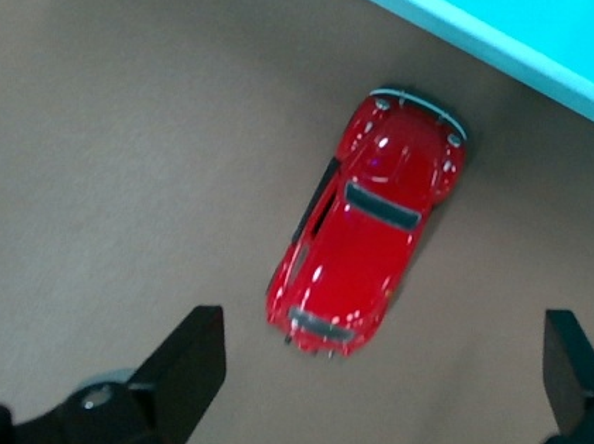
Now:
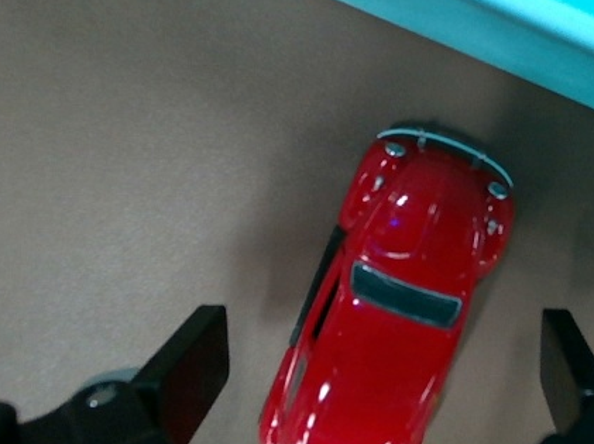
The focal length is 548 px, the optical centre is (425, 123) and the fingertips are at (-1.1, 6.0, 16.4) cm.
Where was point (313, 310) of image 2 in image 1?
[314, 214]
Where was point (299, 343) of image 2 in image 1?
[302, 237]
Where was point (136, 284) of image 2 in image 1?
[178, 188]
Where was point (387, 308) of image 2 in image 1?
[368, 213]
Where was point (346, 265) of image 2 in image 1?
[341, 184]
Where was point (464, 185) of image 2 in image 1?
[430, 135]
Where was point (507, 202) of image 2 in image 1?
[460, 149]
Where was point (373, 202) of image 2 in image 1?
[363, 141]
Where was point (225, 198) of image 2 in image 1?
[250, 129]
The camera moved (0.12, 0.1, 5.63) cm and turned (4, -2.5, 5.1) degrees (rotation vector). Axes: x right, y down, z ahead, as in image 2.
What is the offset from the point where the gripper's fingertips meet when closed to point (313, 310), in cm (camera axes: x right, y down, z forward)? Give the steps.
Same point in image 1: (314, 214)
Lens distortion: small
Corrected for the turn = (314, 214) rotated by (-4, 2.5, -5.1) degrees = (347, 262)
Disparity in y = 262 − 310 = -48 px
Pixels from centre = 262 − 123 = 139 px
Depth = (focal length × move down − pixels from centre × move ahead) / disparity = (548 × 0.1 − 139 × 5.63) / (-48) = (54.8 − 782.57) / (-48) = -727.77 / (-48) = 15.2 cm
Right of the camera = (x − centre x) × depth / focal length = (313 − 425) × 15.2 / 548 = -3.1 cm
Down from the camera = (y − centre y) × depth / focal length = (310 − 123) × 15.2 / 548 = 5.2 cm
From the fingertips = (right, down, depth) − fingertips = (-3.1, 5.2, 15.2) − (-1.1, 6.0, 16.4) = (-2.0, -0.8, -1.2) cm
Between the fingers? maybe
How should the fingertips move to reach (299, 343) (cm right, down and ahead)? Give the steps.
Same point in image 1: (302, 237)
Lens distortion: small
Corrected for the turn = (302, 237) rotated by (-4, 2.5, -5.1) degrees = (337, 286)
Disparity in y = 286 − 343 = -57 px
Pixels from centre = 286 − 123 = 163 px
Depth = (focal length × move down − pixels from centre × move ahead) / disparity = (548 × 0.1 − 163 × 5.63) / (-57) = (54.8 − 917.69) / (-57) = -862.89 / (-57) = 15.1 cm
Right of the camera = (x − centre x) × depth / focal length = (299 − 425) × 15.1 / 548 = -3.5 cm
Down from the camera = (y − centre y) × depth / focal length = (343 − 123) × 15.1 / 548 = 6.1 cm
From the fingertips = (right, down, depth) − fingertips = (-3.5, 6.1, 15.1) − (-1.1, 6.0, 16.4) = (-2.4, 0.1, -1.3) cm
Between the fingers? maybe
